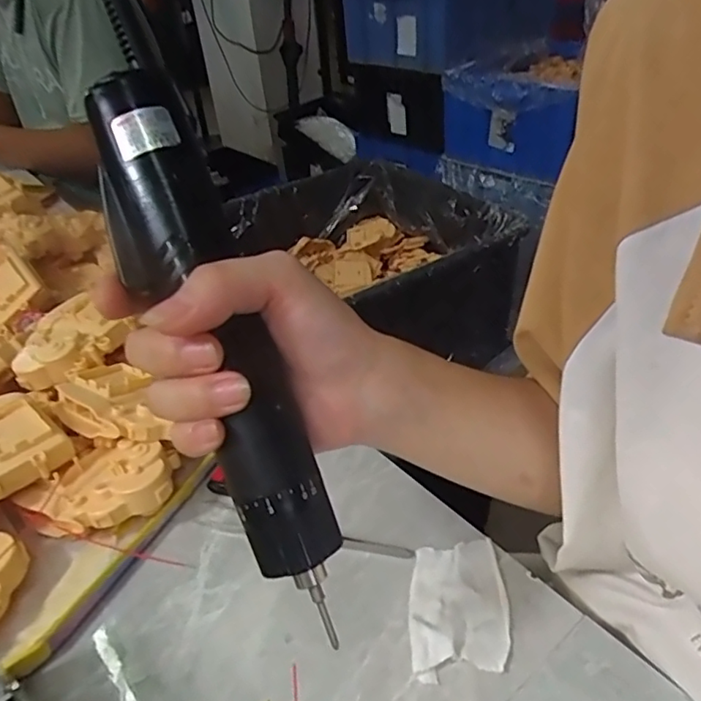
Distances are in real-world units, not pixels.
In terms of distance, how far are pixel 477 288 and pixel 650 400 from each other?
2.006ft

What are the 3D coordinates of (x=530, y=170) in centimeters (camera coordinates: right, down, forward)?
(47.3, -47.1, 152.8)

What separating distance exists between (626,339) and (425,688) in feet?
0.61

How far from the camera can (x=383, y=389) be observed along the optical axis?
238 millimetres

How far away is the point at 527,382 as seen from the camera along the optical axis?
0.31m

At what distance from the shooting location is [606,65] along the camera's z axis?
0.707 ft

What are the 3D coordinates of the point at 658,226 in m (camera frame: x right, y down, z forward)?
(0.109, -0.044, 0.207)

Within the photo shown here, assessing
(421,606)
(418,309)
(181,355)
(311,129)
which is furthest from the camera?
(311,129)

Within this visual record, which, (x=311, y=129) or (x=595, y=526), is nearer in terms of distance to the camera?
(x=595, y=526)

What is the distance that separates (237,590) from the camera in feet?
1.07

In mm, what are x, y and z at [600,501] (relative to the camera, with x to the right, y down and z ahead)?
(118, 72, 276)

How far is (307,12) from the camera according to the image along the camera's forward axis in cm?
254.6

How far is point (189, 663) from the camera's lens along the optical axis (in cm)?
29.7

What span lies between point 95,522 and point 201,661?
0.10m

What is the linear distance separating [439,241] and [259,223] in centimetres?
30.9

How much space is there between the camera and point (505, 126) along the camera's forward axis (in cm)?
151.9

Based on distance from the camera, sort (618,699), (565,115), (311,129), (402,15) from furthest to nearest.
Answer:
1. (311,129)
2. (402,15)
3. (565,115)
4. (618,699)

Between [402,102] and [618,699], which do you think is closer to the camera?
[618,699]

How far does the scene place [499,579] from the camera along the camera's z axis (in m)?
0.32

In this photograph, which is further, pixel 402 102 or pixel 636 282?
pixel 402 102

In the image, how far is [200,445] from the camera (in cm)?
21.1

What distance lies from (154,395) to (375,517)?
0.19 meters

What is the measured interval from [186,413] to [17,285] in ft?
1.22
